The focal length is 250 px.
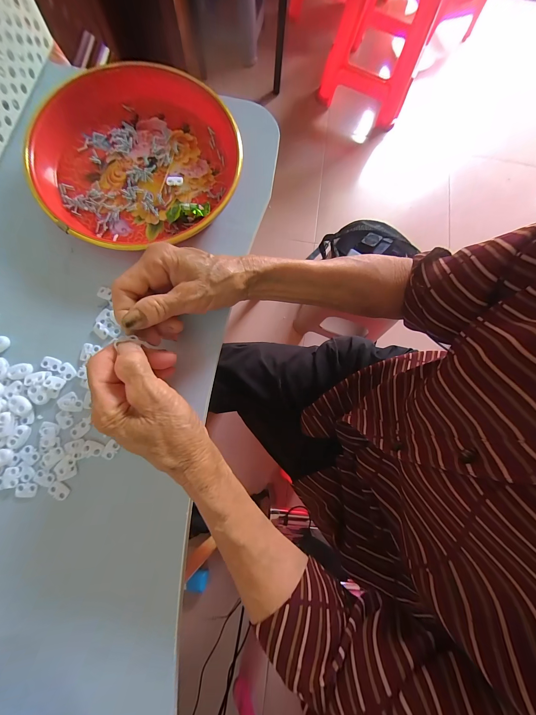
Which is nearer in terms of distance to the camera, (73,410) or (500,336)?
(500,336)

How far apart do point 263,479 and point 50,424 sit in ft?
2.641

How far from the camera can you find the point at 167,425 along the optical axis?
0.177 metres

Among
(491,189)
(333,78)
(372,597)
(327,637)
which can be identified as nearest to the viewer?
(327,637)

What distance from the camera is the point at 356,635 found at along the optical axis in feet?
0.630

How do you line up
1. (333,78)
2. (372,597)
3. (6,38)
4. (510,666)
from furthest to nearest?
(333,78)
(6,38)
(372,597)
(510,666)

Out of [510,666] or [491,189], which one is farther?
[491,189]

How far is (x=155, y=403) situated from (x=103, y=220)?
22.8cm

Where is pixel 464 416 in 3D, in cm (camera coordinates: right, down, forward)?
(16.4, 4.9, 20.9)

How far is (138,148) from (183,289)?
0.732ft

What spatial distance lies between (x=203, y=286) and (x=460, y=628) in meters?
0.299

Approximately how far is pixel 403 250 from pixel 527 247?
549 millimetres

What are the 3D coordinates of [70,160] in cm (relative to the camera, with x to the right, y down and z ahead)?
(-22.3, -22.2, 28.3)

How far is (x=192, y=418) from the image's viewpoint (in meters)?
0.192

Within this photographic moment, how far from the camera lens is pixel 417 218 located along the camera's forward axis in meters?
1.623

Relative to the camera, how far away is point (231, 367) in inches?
15.92

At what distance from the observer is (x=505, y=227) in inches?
60.99

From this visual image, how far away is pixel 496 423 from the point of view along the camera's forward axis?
18.3 cm

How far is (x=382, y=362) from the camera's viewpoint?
0.383m

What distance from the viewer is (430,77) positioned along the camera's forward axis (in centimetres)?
149.4

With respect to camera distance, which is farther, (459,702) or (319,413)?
(319,413)

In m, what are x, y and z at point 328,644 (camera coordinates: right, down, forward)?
(0.045, 0.214, 0.188)
